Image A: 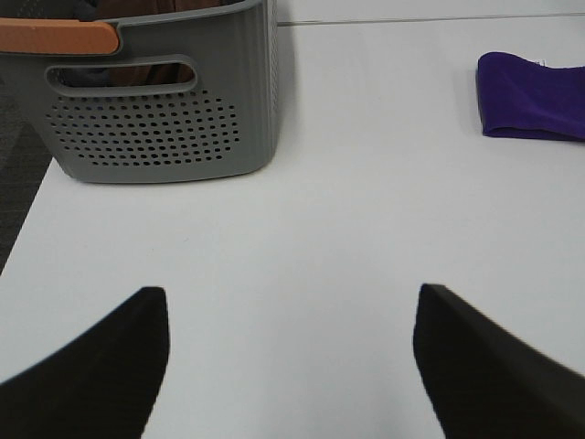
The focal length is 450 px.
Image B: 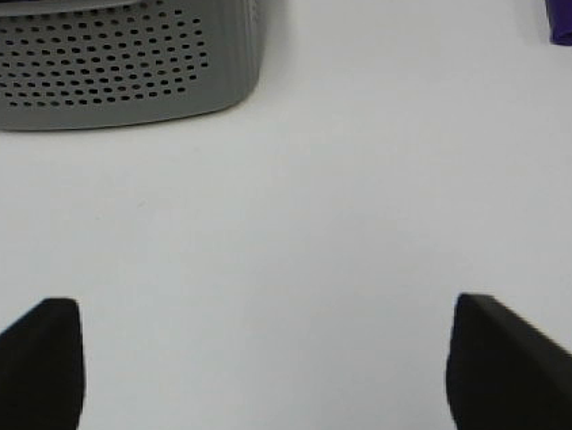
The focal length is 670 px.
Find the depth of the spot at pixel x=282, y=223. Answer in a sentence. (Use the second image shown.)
Its depth is about 45.2 cm.
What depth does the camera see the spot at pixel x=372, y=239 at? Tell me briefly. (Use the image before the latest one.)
42.6 cm, roughly.
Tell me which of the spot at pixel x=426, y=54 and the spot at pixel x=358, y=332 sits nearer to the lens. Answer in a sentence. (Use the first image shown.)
That would be the spot at pixel x=358, y=332.
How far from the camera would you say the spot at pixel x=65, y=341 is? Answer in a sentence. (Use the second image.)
Its depth is about 11.0 cm.
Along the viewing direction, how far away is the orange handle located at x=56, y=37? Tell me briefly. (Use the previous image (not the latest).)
Depth: 32.4 cm.
